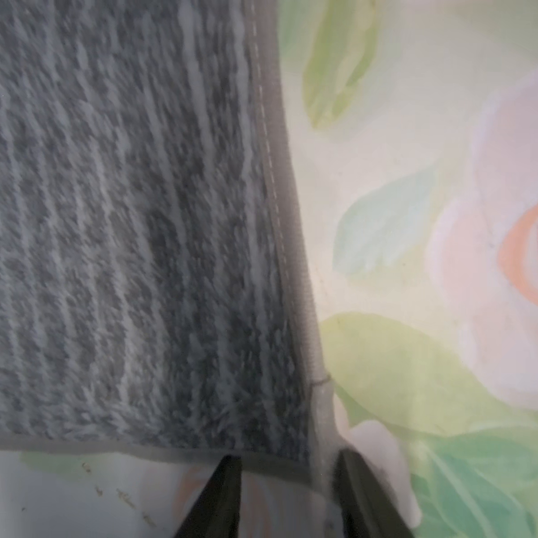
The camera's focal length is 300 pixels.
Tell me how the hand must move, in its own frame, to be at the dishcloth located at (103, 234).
5.8 cm left, 5.8 cm up, 2.5 cm forward
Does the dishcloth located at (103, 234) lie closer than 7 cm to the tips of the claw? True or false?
False
